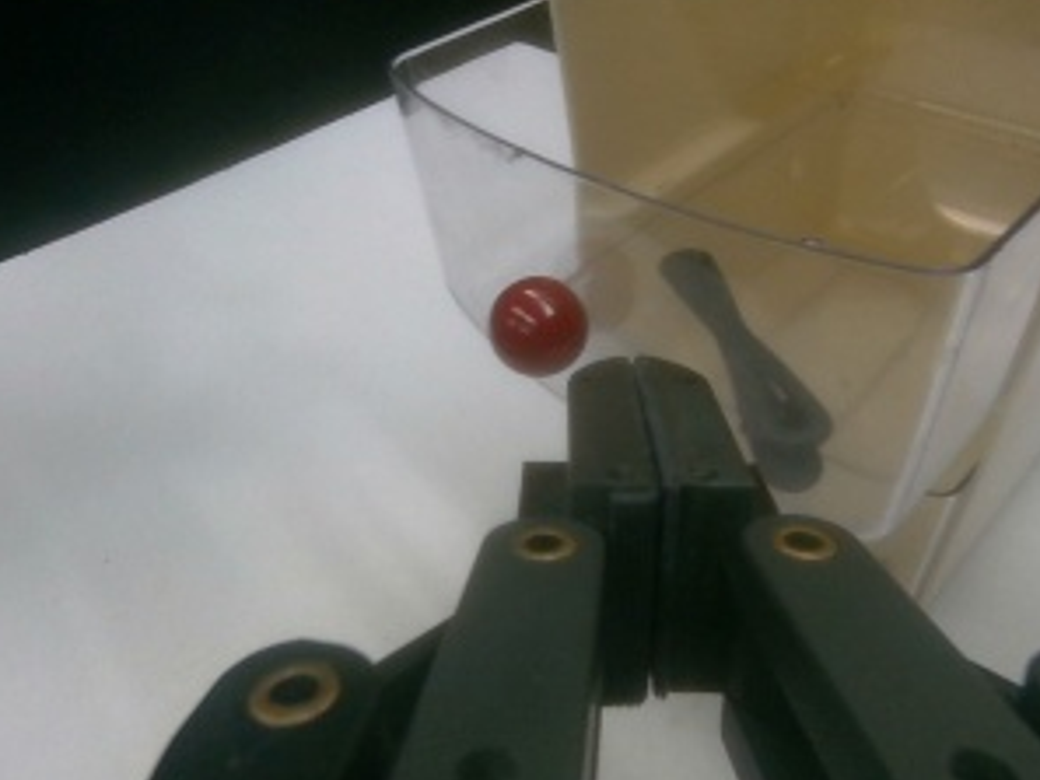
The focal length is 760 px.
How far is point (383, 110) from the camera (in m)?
0.53
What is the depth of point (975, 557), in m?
0.24
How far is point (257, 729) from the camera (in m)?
0.05
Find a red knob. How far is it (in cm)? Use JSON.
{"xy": [541, 327], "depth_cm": 12.5}
